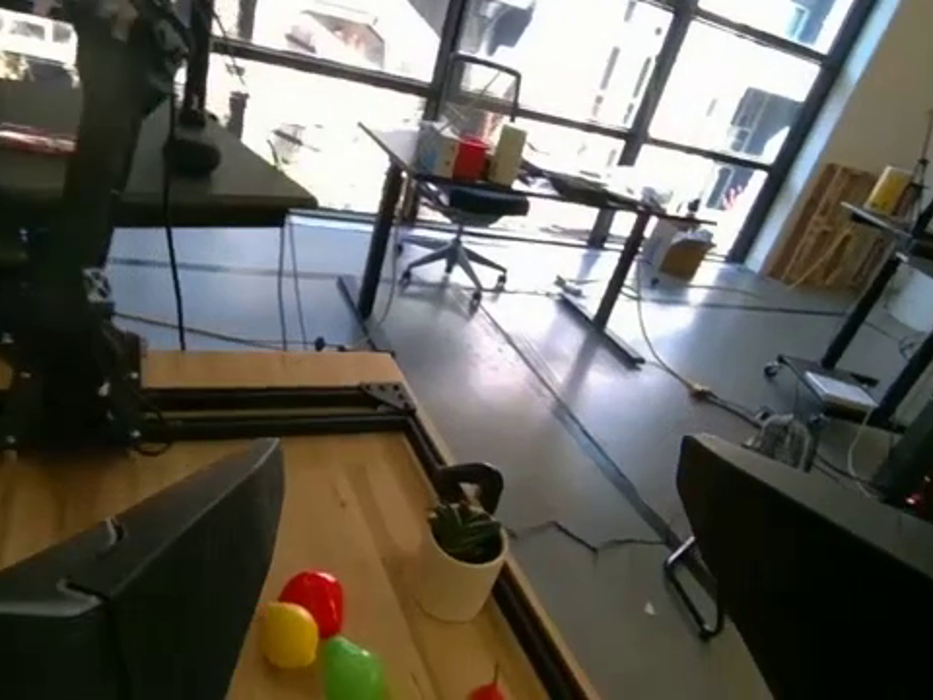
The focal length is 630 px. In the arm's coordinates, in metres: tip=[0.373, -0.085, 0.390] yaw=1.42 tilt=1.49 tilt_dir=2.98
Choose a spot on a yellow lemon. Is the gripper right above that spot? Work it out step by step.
Yellow lemon: pixel (286, 629)
Spot straight below the gripper: below the picture
Error right in the picture ≈ -0.051 m
Error up in the picture ≈ 0.249 m
Picture right, in the arm's axes = (cos(yaw), sin(yaw)) = (cos(1.42), sin(1.42)) = (0.150, 0.989)
Picture up, in the arm's axes = (-sin(yaw), cos(yaw)) = (-0.989, 0.150)
Move = error right × picture right + error up × picture up = -0.051 × (0.150, 0.989) + 0.249 × (-0.989, 0.150) = (-0.254, -0.013) m
Target = tip + move = (0.373, -0.085) + (-0.254, -0.013) = (0.119, -0.098) m
Length of the move = √((-0.254)² + (-0.013)²) = 0.254 m
Lined up (within 0.02 m)? 0.254 ≥ 0.02, so no
